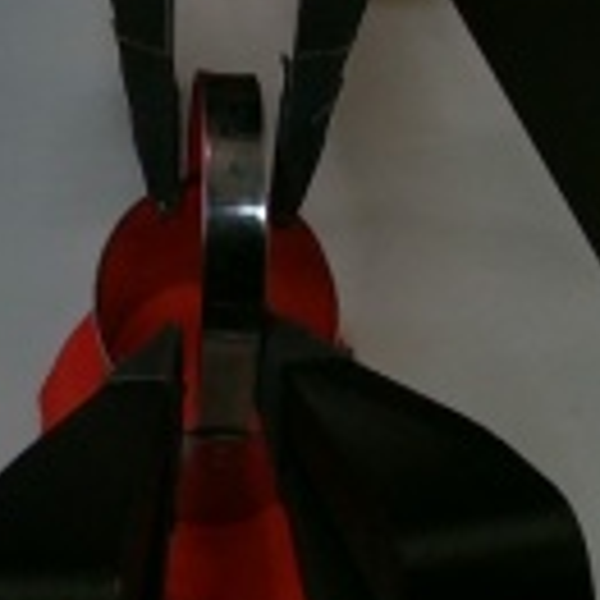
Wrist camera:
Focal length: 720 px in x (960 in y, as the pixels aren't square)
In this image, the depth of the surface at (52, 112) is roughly 235 mm.
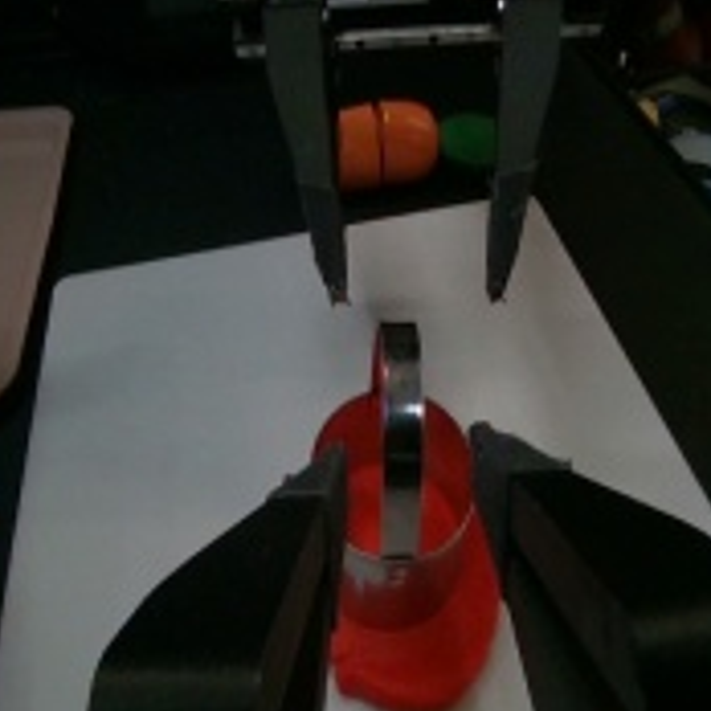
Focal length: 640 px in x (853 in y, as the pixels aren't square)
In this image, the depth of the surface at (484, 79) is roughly 470 mm.
